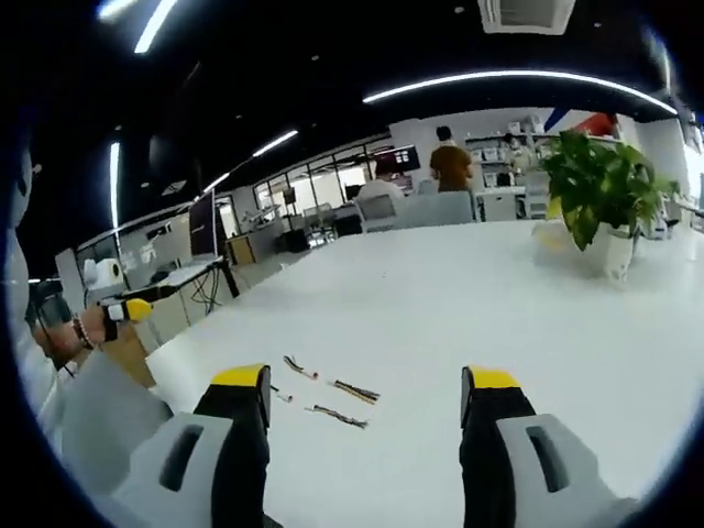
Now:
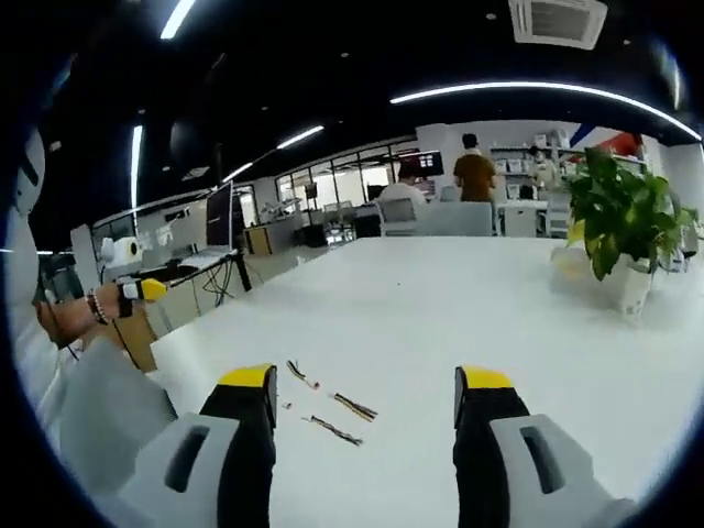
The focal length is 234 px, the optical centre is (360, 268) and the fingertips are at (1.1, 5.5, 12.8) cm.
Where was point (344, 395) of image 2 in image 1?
[344, 381]
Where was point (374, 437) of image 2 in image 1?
[378, 419]
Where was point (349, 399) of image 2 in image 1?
[349, 385]
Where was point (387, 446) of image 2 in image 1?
[392, 427]
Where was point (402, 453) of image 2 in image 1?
[408, 432]
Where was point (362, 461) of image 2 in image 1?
[366, 444]
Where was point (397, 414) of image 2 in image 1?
[400, 395]
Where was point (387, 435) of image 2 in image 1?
[391, 416]
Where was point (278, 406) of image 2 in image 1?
[274, 403]
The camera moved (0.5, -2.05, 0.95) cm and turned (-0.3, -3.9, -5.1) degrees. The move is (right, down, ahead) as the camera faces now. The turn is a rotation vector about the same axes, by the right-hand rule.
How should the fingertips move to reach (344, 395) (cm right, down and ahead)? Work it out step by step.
In image 1: (344, 381)
Lens distortion: too large to triangulate
Depth by eye ≈ 29.2 cm
Right of the camera ≈ -2.3 cm
Down from the camera ≈ 17.7 cm
Offset = (right, down, depth) - fingertips = (-2.3, 17.7, 29.2) - (1.1, 5.5, 12.8) = (-3.4, 12.2, 16.4) cm
Between the fingers? no
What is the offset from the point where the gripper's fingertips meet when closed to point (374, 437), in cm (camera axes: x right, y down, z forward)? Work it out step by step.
In image 1: (378, 419)
Lens distortion: too large to triangulate
Depth by eye ≈ 21.9 cm
Right of the camera ≈ 1.6 cm
Down from the camera ≈ 19.5 cm
Offset = (right, down, depth) - fingertips = (1.6, 19.5, 21.9) - (1.1, 5.5, 12.8) = (0.5, 14.0, 9.1) cm
Between the fingers? no
